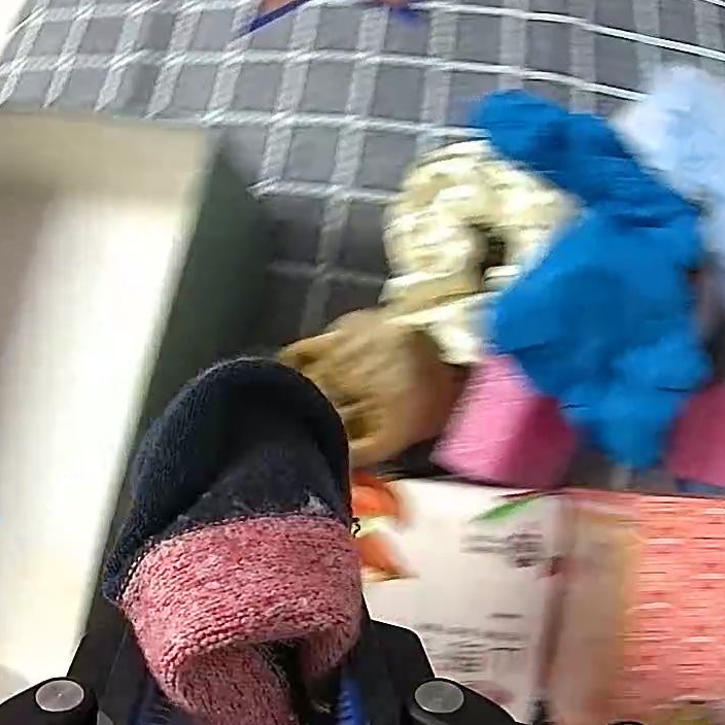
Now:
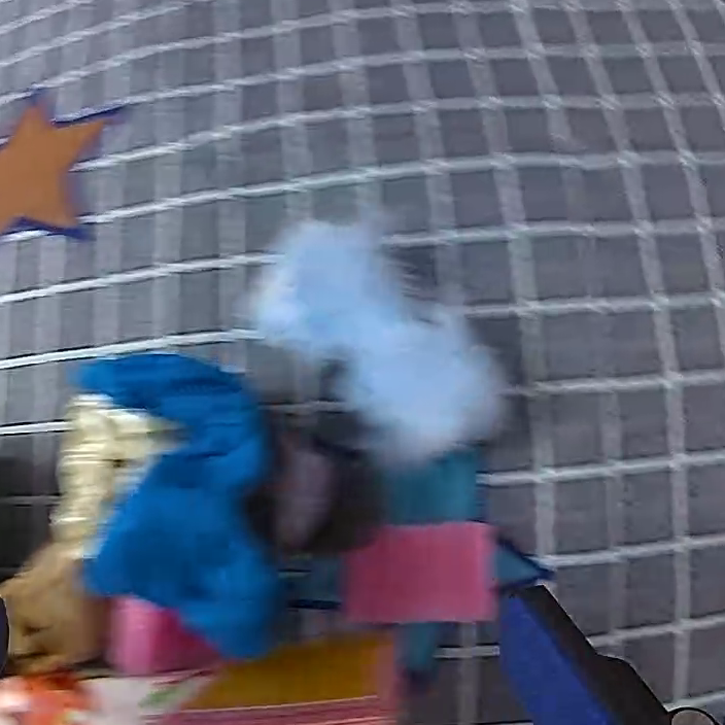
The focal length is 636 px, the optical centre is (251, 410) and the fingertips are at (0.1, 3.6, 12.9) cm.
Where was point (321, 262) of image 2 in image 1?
[703, 104]
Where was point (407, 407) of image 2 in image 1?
out of view
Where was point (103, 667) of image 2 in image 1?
[423, 465]
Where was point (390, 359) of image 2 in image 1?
out of view
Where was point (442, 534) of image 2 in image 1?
out of view
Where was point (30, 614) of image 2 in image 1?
[345, 380]
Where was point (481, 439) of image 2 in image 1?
out of view
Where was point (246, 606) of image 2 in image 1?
[671, 400]
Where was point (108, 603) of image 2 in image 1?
[466, 375]
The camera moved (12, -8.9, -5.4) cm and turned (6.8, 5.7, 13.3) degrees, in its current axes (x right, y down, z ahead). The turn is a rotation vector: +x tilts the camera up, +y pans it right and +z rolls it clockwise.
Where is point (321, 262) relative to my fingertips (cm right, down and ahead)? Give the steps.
Same point in image 1: (703, 104)
Lens distortion: too large to triangulate
Estimated depth ≈ 30.9 cm
Right of the camera ≈ 3.5 cm
Down from the camera ≈ -7.4 cm
From the fingertips = (right, down, depth) - fingertips = (3.5, -7.4, 30.9) - (0.1, 3.6, 12.9) = (3.4, -11.0, 18.0) cm
Between the fingers? no
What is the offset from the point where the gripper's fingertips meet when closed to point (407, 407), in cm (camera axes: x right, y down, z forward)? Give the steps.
Same point in image 1: out of view, so can't triangulate
Estimated depth ≈ 29.2 cm
Right of the camera = (x - centre x) × depth / focal length = (407 - 251) × 29.2 / 636 = 7.2 cm
Down from the camera = (y - centre y) × depth / focal length = (407 - 410) × 29.2 / 636 = -0.1 cm
From the fingertips = (right, down, depth) - fingertips = (7.2, -0.1, 29.2) - (0.1, 3.6, 12.9) = (7.1, -3.7, 16.3) cm
Between the fingers? no
